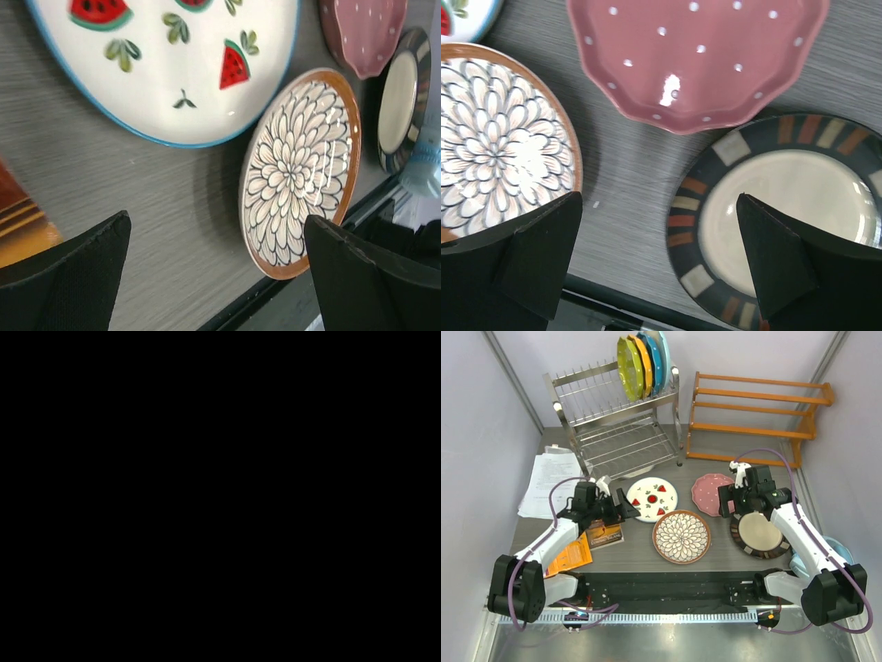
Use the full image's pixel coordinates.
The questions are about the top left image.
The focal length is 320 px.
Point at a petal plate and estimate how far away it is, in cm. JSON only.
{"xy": [299, 171], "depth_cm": 34.3}
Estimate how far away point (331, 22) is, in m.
0.315
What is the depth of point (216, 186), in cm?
27.3
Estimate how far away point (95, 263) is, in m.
0.106
